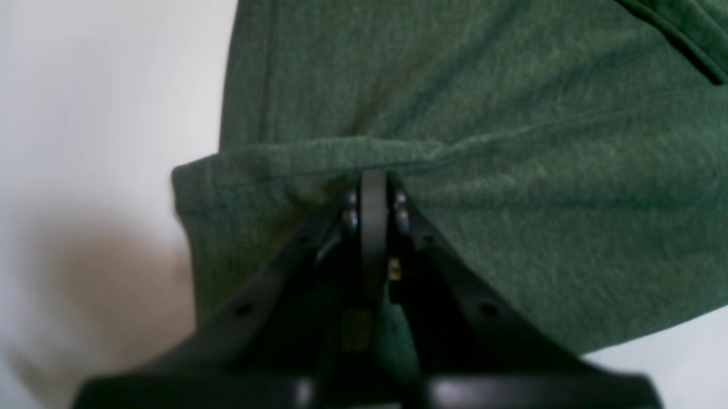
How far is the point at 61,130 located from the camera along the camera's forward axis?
0.435 feet

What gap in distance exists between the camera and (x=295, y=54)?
5.65 inches

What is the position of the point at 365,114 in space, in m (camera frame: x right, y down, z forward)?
(-0.002, -0.043, 0.142)

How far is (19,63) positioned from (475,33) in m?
0.21

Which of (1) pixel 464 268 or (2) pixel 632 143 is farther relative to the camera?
(2) pixel 632 143

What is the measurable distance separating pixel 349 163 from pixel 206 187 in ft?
0.20

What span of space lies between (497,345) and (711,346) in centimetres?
15.0

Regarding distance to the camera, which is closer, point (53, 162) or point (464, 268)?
point (464, 268)

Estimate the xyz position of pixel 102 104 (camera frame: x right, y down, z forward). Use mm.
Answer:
(-117, -45, 133)

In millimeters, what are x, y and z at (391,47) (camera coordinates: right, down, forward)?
(10, -75, 145)

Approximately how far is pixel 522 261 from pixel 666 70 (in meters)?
0.11

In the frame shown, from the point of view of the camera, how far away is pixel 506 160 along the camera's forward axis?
0.425ft

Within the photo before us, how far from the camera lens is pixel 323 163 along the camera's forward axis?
4.86 inches

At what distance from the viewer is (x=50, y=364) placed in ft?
0.42

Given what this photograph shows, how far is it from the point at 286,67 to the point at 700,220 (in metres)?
0.20

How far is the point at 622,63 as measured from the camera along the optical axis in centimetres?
14.0

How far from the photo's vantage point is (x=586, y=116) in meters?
0.14

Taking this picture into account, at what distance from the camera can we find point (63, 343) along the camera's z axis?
12.7 centimetres

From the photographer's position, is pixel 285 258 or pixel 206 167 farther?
pixel 206 167

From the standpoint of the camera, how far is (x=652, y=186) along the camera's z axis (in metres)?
0.13

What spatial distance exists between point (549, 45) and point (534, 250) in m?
0.10
